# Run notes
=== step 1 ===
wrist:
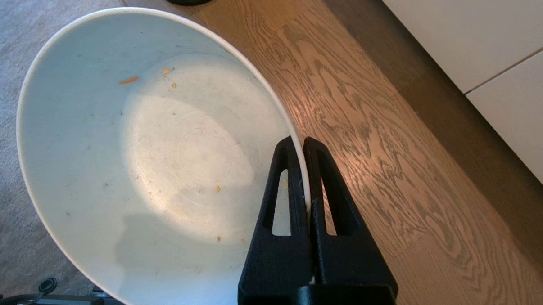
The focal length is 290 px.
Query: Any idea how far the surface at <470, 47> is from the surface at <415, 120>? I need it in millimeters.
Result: Estimated: 217 millimeters.
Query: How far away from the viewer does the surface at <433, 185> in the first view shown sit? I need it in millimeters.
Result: Maybe 662 millimeters.
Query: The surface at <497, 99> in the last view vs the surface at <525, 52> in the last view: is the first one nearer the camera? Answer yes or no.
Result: No
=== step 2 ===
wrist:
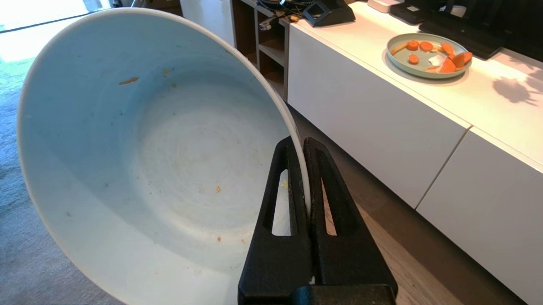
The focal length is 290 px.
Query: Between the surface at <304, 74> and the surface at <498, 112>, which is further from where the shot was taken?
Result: That's the surface at <304, 74>.
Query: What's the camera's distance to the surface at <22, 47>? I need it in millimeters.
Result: I'd say 1633 millimeters.
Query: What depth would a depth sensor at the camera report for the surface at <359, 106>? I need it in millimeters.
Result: Estimated at 779 millimeters.
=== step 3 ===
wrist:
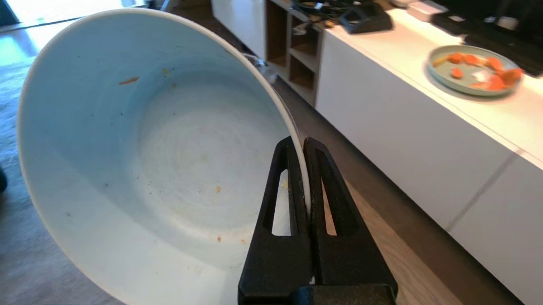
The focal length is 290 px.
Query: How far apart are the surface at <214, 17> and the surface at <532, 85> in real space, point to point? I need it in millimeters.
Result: 1782 millimeters or so.
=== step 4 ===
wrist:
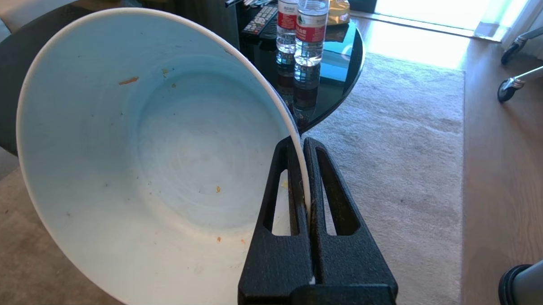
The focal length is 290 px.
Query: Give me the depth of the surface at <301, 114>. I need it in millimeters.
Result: That's 555 millimeters.
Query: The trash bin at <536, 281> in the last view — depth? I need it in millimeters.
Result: Depth: 662 millimeters.
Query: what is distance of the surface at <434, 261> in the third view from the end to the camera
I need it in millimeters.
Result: Approximately 791 millimeters.
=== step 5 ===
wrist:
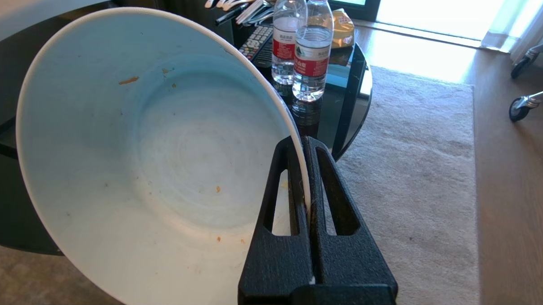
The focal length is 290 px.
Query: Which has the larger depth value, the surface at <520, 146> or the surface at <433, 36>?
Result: It's the surface at <433, 36>.
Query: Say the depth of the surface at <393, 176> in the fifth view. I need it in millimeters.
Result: I'd estimate 996 millimeters.
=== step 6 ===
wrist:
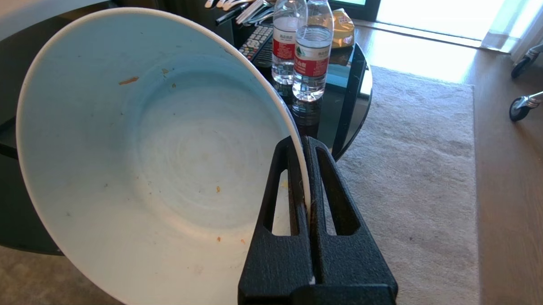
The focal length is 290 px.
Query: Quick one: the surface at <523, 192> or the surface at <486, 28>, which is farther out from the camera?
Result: The surface at <486, 28> is further away.
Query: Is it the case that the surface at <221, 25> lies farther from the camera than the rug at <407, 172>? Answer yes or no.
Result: No
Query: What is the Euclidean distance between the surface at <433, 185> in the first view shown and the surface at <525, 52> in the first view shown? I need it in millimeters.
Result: 329 millimeters
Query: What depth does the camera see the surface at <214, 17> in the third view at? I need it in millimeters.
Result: Looks like 1931 millimeters.
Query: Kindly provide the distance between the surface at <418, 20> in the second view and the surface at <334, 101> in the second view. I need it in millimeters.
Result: Roughly 346 millimeters in a straight line.
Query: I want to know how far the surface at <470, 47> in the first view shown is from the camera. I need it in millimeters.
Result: 499 millimeters, roughly.
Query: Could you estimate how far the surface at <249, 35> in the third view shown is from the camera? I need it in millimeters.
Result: That's 1418 millimeters.
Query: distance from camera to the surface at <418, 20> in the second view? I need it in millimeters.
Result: That's 846 millimeters.
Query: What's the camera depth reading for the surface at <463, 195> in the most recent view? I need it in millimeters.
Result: Somewhere near 942 millimeters.
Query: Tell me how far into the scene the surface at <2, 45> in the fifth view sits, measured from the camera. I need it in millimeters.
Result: Estimated at 731 millimeters.
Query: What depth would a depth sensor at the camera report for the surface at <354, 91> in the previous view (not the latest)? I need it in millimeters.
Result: Its depth is about 597 millimeters.
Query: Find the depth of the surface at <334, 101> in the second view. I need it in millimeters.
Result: The depth is 857 millimeters.
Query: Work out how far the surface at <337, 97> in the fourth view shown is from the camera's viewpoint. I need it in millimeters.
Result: That's 583 millimeters.
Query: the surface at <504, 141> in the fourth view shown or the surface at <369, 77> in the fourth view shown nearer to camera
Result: I'd say the surface at <504, 141> in the fourth view shown.
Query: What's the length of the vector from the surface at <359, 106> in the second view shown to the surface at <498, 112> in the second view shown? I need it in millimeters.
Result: They're about 306 millimeters apart.
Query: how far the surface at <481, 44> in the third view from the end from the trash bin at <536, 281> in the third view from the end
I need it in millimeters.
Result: That's roughly 1442 millimeters.
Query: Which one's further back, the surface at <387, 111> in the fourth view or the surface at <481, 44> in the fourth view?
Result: Looks like the surface at <481, 44> in the fourth view.
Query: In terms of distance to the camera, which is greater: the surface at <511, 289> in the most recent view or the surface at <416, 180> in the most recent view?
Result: The surface at <416, 180> in the most recent view, I'd say.
